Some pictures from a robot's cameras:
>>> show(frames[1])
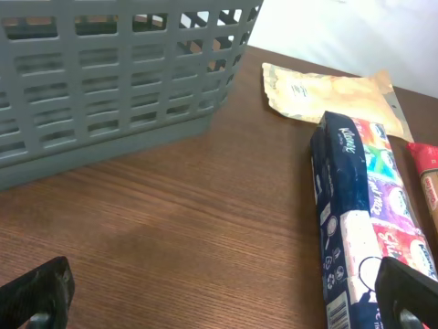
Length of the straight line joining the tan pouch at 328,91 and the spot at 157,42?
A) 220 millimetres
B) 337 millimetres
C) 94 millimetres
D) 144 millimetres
B
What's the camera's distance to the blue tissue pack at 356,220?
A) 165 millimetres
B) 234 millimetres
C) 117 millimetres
B
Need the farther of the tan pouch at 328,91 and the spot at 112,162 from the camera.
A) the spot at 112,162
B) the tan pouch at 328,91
B
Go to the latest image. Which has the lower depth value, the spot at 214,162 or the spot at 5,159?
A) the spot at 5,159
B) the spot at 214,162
A
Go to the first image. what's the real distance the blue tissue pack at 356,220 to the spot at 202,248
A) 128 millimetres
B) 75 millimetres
A
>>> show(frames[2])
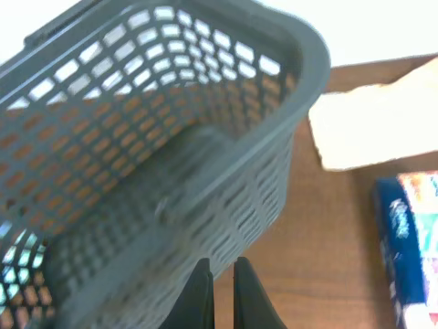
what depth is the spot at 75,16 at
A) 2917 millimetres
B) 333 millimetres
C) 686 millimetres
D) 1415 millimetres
B
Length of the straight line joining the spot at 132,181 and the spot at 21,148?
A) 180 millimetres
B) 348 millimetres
A
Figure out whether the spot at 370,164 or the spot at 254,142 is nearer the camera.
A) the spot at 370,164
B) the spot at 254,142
B
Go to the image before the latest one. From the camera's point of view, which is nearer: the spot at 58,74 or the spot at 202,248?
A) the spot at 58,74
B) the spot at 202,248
A
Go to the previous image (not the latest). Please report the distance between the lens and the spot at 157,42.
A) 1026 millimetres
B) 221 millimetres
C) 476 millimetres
B
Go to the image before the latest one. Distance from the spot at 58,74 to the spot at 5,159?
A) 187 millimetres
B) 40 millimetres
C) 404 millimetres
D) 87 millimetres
D
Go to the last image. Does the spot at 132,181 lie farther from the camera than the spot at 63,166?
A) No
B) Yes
B
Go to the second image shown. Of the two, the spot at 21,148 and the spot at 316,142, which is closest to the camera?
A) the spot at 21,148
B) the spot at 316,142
A
